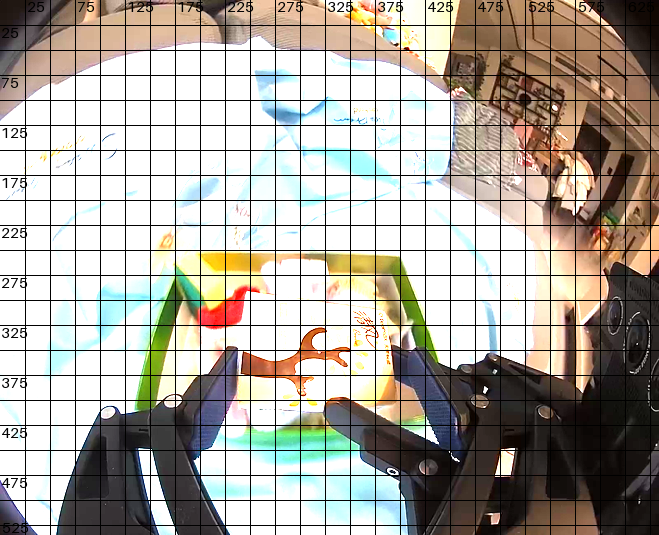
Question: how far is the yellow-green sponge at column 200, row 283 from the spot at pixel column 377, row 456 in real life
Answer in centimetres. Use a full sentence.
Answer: The direct distance between the spot at pixel column 377, row 456 and the yellow-green sponge at column 200, row 283 works out to 20.6 cm.

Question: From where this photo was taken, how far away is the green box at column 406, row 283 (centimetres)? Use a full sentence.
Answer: The depth of the green box at column 406, row 283 is 28.3 cm.

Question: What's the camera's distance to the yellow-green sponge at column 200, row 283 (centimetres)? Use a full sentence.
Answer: The distance between the lens and the yellow-green sponge at column 200, row 283 is 21.6 cm.

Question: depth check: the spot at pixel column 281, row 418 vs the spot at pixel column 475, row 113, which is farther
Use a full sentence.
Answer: Comparing how far the spot at pixel column 281, row 418 and the spot at pixel column 475, row 113 are from the camera, the farther is the spot at pixel column 475, row 113.

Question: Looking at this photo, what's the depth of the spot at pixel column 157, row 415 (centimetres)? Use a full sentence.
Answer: In this image, the depth of the spot at pixel column 157, row 415 is roughly 6.1 cm.

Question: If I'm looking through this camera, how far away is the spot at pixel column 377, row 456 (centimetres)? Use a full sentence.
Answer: Looking through the camera, the spot at pixel column 377, row 456 is about 7.3 cm away.

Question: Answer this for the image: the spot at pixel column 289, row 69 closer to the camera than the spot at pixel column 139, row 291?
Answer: no

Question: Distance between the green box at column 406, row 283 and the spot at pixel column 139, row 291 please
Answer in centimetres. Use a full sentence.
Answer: The spot at pixel column 139, row 291 lies at a distance from the green box at column 406, row 283 of about 32.5 cm.

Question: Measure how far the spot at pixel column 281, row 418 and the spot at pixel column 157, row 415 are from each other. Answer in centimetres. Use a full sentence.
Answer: The direct distance between the spot at pixel column 281, row 418 and the spot at pixel column 157, row 415 works out to 11.4 cm.

